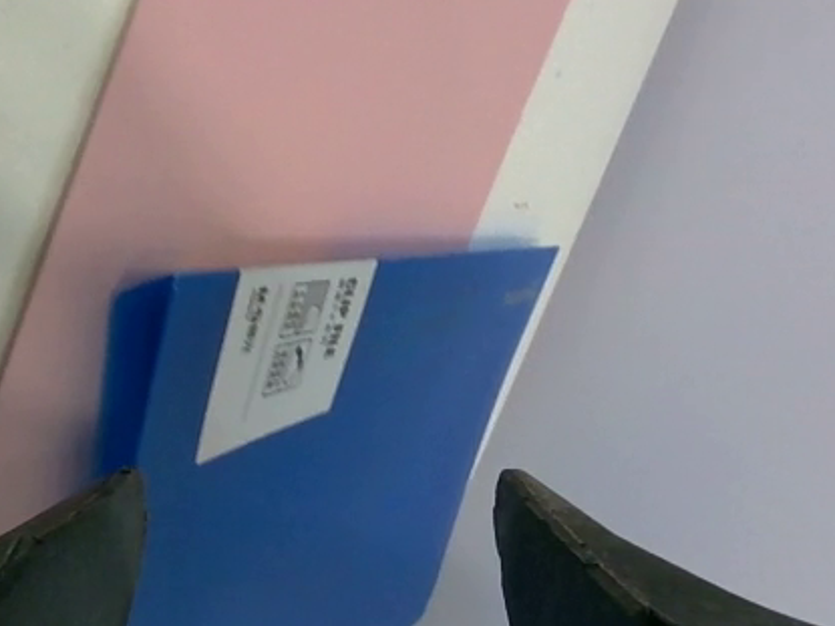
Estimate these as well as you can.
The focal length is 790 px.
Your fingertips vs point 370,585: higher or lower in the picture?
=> Higher
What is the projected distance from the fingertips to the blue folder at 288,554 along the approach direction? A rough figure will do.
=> ~6 cm
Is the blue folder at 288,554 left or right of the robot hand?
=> Left
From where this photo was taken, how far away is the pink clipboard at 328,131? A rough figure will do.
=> ~23 cm
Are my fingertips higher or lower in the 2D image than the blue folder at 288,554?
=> Higher
